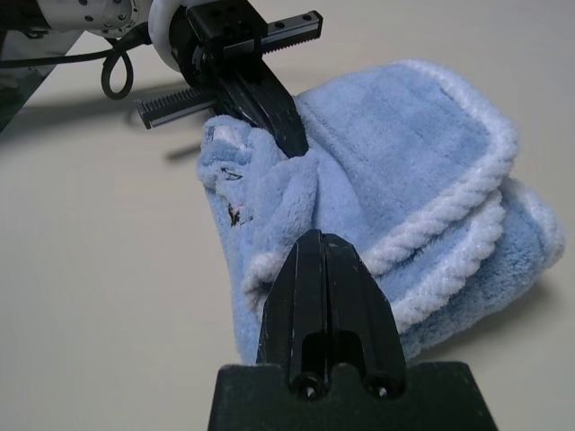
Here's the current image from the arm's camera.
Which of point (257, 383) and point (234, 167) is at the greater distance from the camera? Point (234, 167)
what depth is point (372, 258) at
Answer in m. 0.135 m
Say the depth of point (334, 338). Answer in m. 0.083 m
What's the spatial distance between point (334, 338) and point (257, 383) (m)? 0.027 m
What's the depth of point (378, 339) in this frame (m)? 0.079 m
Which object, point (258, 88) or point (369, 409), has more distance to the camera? Point (258, 88)
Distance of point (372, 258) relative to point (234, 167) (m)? 0.089 m
